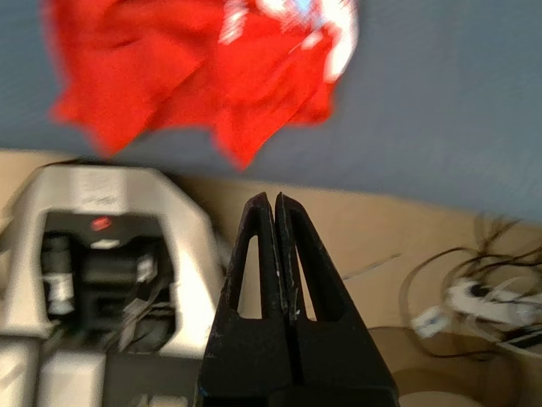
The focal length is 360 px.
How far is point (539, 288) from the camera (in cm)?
91.3
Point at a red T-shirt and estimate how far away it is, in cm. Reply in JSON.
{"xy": [196, 74], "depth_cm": 35.4}
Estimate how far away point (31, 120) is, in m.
0.410
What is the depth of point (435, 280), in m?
0.931
